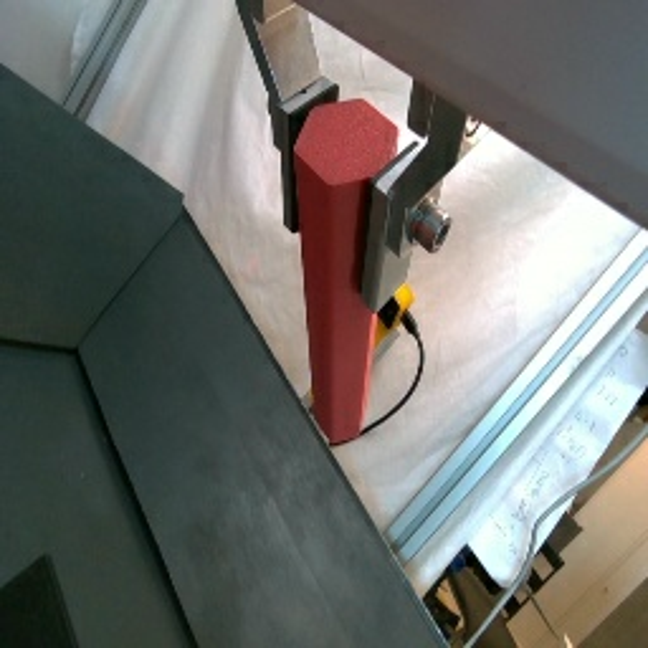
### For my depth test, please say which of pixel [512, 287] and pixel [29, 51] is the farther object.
pixel [29, 51]

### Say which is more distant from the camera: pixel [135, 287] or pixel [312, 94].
pixel [135, 287]

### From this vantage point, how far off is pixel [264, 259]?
63.9 centimetres

